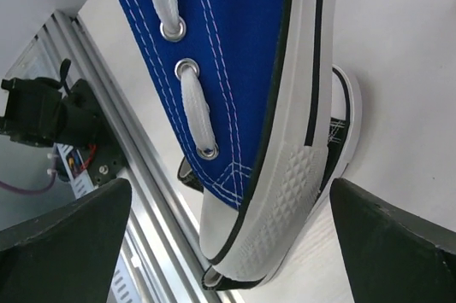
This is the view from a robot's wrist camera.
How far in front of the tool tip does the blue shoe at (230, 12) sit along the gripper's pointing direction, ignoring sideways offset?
34 millimetres

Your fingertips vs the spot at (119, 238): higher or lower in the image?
higher

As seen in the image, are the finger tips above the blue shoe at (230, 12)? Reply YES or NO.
NO

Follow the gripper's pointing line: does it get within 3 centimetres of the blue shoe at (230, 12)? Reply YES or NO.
NO

